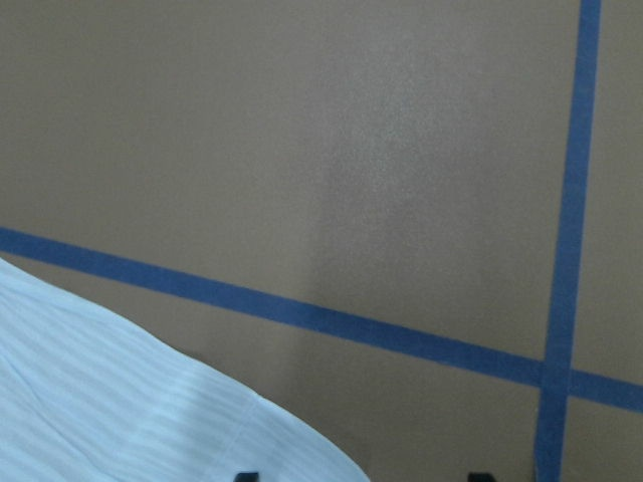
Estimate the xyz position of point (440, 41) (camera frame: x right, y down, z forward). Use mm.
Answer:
(56, -95, 222)

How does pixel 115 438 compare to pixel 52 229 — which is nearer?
pixel 115 438

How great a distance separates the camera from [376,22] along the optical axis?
8.91 inches

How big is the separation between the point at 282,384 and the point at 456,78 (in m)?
0.16

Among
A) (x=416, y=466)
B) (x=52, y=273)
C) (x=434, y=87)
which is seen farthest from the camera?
(x=434, y=87)

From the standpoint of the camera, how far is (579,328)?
0.588 ft

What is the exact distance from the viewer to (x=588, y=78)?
214 millimetres

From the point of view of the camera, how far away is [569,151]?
203 millimetres

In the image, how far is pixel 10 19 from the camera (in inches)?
9.08

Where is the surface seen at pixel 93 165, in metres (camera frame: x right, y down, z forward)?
(-0.101, -0.033, 0.204)

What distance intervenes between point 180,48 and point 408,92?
0.364 feet

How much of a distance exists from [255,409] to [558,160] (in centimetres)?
16.2

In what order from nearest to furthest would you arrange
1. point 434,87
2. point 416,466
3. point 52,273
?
point 416,466 < point 52,273 < point 434,87

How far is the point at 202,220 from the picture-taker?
19.5cm

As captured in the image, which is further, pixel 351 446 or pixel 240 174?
pixel 240 174

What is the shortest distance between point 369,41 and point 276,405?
0.555 feet

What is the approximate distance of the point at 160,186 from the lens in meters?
0.20

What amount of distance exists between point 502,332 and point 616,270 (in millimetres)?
54

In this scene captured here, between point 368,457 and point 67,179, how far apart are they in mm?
169

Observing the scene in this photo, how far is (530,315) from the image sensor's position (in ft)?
0.59

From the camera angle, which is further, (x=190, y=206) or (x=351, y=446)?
(x=190, y=206)

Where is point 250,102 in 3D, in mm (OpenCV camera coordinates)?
(-33, -63, 213)

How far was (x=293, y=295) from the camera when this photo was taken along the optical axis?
0.606 feet
